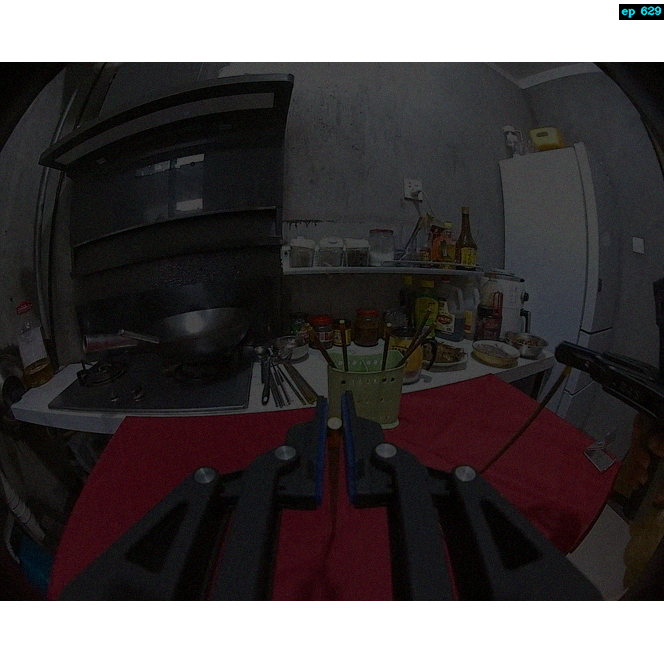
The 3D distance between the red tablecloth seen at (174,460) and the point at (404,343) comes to 55.5 centimeters.
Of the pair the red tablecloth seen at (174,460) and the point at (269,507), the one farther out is the red tablecloth seen at (174,460).
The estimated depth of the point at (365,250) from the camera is 80.0 centimeters.
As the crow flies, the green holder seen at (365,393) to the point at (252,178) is 73.6 centimeters.
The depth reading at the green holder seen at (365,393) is 43.8 centimeters.
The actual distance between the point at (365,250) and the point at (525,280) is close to 80.4 centimeters.
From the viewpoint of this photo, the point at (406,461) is 7.1 centimeters away.
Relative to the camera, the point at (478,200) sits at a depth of 92.5 centimeters.
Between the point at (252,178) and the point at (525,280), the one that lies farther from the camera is the point at (525,280).
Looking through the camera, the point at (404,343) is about 60.2 centimeters away.
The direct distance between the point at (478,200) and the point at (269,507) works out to 132.8 centimeters.
